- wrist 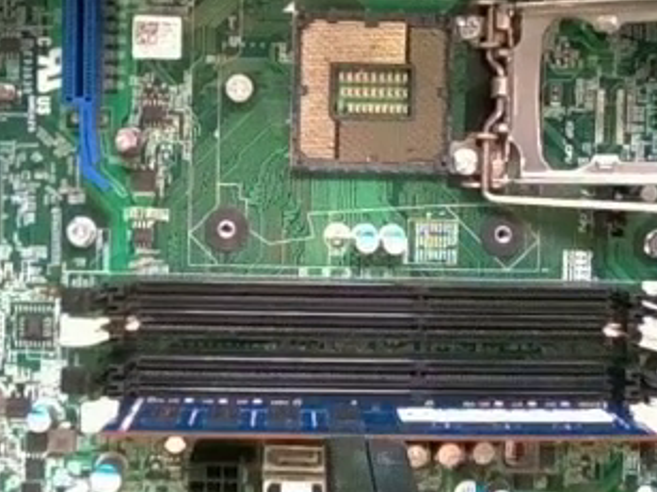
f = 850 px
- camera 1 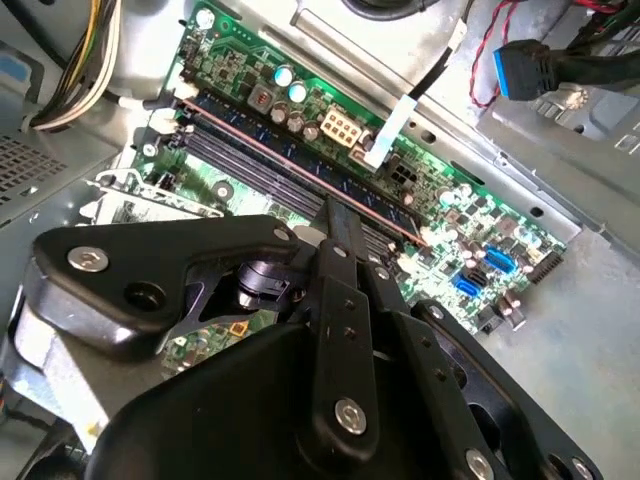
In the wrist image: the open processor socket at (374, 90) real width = 0.041 meters
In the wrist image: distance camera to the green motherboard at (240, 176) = 0.229 meters
